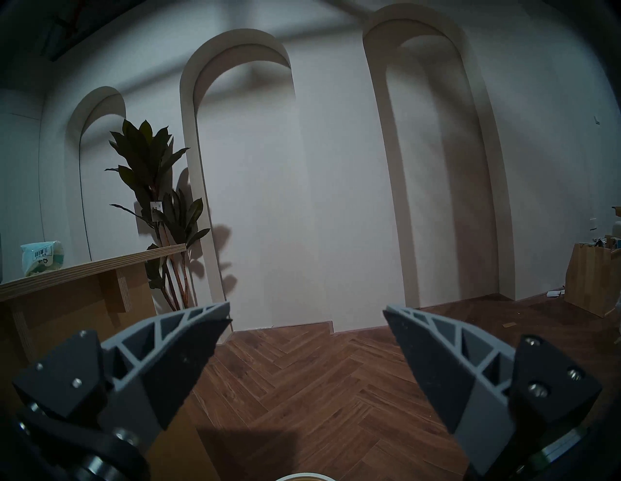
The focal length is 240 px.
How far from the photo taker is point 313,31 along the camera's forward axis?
138.6cm

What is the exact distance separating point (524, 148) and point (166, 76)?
256.2 cm

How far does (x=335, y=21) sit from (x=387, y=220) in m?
1.390

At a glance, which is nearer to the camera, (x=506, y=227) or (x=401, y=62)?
(x=506, y=227)

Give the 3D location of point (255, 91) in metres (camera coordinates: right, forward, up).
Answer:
(-0.377, 1.634, 1.097)

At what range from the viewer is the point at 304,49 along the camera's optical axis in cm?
140.3

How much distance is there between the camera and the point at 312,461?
65.2 cm

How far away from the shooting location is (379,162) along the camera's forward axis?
56.09 inches

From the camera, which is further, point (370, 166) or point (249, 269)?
point (249, 269)

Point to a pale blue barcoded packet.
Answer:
[41,259]

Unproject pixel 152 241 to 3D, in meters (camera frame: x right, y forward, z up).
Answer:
(-1.110, 1.610, -0.006)

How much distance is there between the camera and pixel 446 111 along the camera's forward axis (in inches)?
60.48

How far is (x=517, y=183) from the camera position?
1.349 metres

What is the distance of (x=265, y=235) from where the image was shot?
1722mm

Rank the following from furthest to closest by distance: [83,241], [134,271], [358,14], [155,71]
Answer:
[83,241] > [155,71] > [358,14] > [134,271]

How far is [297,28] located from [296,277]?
1.739 metres

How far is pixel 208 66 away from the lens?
1.648 m

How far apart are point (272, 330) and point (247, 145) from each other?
1369mm
